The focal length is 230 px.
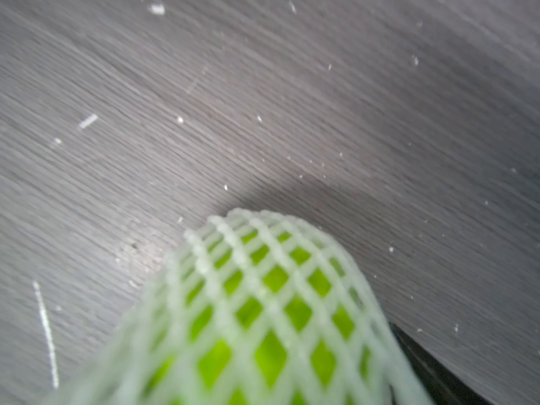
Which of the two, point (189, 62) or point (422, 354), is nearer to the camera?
point (422, 354)

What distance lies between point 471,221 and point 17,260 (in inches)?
8.33

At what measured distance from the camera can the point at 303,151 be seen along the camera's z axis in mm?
104

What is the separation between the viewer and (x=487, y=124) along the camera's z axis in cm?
10.2

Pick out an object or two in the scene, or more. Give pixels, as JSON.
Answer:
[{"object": "foam net", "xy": [260, 316]}]

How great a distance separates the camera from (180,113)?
103 mm

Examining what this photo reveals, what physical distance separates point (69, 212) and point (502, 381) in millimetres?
219

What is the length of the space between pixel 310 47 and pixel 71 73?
10.7 cm

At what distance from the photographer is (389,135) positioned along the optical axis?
0.337ft

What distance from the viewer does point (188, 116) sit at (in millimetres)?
103

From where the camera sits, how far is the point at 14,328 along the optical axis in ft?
0.356

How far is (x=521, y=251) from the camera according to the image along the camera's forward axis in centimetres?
10.4

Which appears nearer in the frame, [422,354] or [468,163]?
[422,354]

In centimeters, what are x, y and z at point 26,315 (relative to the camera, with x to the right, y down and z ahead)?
(-11.4, 4.9, 10.8)

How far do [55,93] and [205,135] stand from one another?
6.9 cm

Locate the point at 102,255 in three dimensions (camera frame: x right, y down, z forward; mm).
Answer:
(-77, 23, 106)

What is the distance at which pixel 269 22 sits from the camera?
0.332ft
